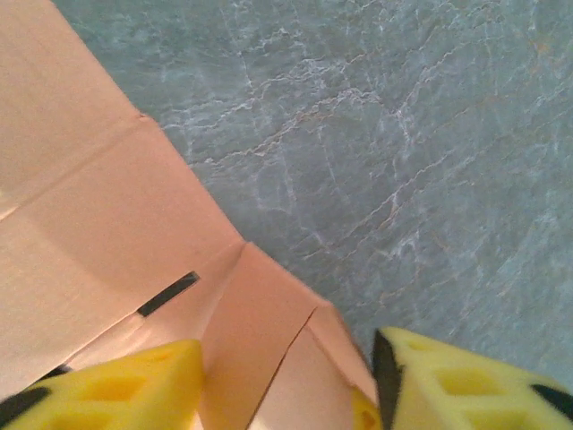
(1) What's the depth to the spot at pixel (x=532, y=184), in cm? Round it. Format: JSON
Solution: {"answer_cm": 28}
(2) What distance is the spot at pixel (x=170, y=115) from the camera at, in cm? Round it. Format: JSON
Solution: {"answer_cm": 13}
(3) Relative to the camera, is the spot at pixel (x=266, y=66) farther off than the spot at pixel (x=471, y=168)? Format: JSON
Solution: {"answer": false}
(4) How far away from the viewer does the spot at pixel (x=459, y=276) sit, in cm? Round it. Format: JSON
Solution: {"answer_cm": 24}
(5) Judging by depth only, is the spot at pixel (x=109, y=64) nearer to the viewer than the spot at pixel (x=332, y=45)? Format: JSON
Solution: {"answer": true}
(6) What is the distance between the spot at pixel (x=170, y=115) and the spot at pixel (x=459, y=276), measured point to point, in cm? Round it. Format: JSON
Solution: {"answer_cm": 21}
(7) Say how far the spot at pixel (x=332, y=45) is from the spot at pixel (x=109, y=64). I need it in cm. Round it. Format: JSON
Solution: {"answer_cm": 9}
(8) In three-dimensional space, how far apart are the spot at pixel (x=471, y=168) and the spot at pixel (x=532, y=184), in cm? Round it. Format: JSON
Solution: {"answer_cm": 9}
